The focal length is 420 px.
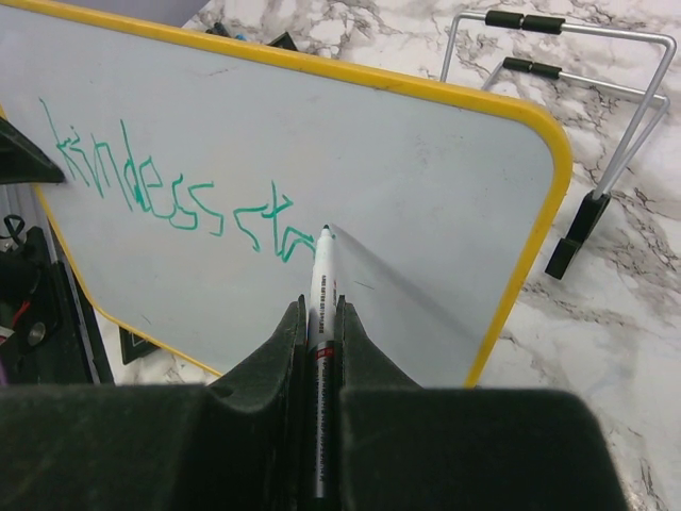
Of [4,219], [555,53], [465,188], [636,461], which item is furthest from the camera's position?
[4,219]

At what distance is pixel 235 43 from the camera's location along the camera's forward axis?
0.179 m

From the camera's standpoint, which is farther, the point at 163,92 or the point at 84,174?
the point at 84,174

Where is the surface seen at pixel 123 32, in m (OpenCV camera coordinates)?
(-0.107, -0.110, 0.201)

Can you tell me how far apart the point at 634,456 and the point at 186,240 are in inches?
12.81

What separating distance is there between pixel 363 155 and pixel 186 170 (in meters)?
0.112

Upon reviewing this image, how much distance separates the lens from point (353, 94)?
0.166 meters

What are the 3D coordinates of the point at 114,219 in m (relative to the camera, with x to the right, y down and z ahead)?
(-0.165, -0.027, 0.299)

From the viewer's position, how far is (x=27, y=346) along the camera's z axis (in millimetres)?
535

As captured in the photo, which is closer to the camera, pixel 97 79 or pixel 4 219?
pixel 97 79

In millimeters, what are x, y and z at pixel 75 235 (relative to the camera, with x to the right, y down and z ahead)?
(-221, -18, 340)

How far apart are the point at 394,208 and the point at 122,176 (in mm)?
183

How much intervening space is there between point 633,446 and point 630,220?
0.164m

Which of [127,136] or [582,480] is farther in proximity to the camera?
[127,136]

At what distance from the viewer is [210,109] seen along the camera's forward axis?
7.99 inches

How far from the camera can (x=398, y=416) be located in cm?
3.7

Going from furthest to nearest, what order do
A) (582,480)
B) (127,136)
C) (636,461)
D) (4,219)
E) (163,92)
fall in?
1. (4,219)
2. (636,461)
3. (127,136)
4. (163,92)
5. (582,480)

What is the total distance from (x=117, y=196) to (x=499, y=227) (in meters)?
0.244

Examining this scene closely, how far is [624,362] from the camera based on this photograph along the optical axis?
0.291 m

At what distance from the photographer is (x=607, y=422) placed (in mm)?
282

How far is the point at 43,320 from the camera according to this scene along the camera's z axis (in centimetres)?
54.1

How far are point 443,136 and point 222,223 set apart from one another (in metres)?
0.142

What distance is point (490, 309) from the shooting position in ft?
0.636
